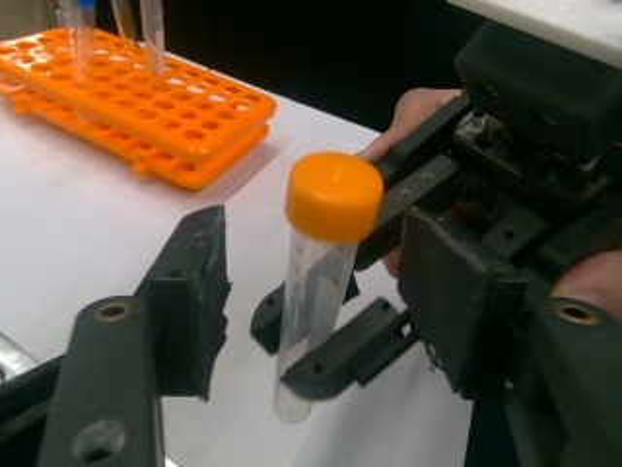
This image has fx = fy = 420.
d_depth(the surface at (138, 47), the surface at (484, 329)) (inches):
12.9
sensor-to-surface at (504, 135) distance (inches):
5.8
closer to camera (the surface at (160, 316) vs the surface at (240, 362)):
surface at (160, 316)
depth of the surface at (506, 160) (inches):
5.6
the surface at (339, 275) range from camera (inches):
4.2
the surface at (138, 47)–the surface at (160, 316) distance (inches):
16.2
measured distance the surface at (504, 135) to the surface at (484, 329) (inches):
3.7
